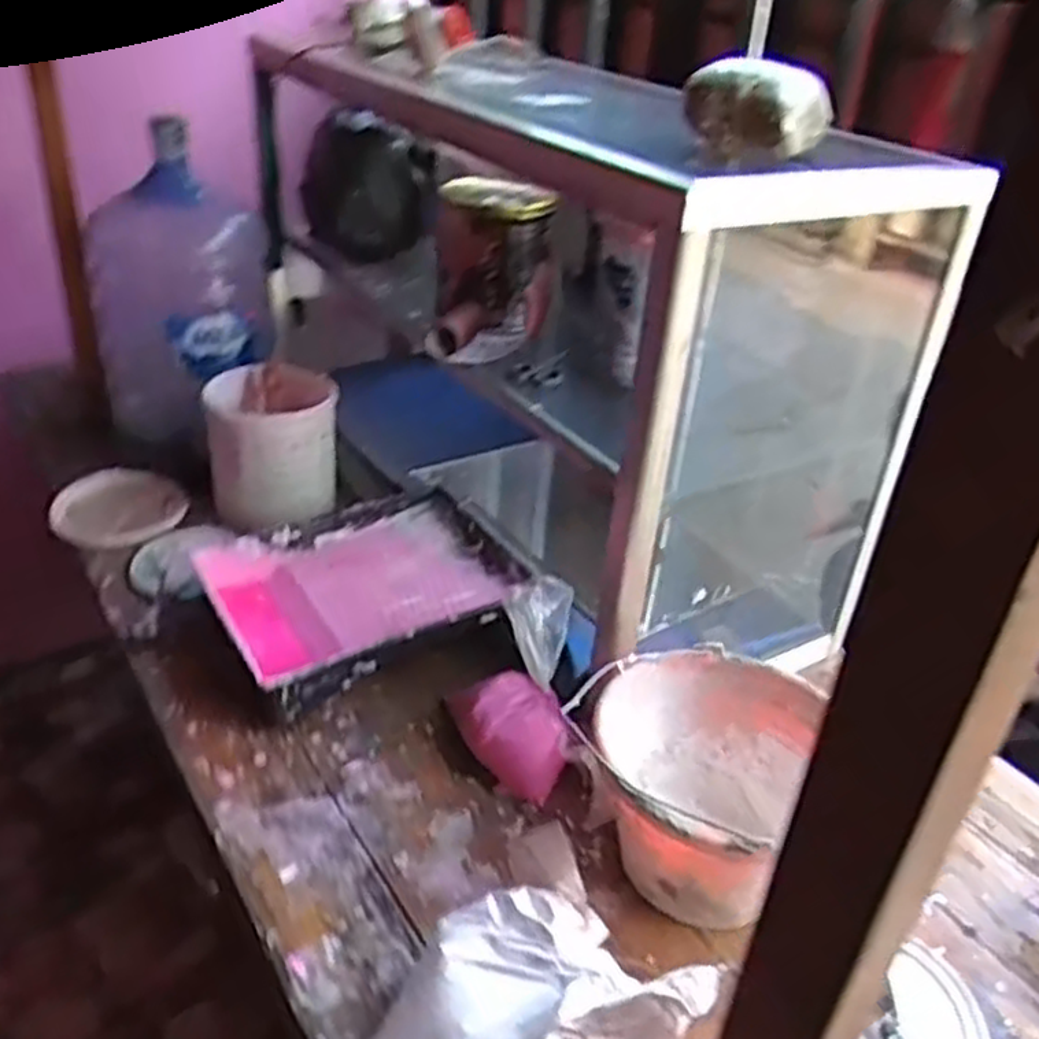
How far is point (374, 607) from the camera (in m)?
1.14
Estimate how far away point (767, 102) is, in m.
0.79
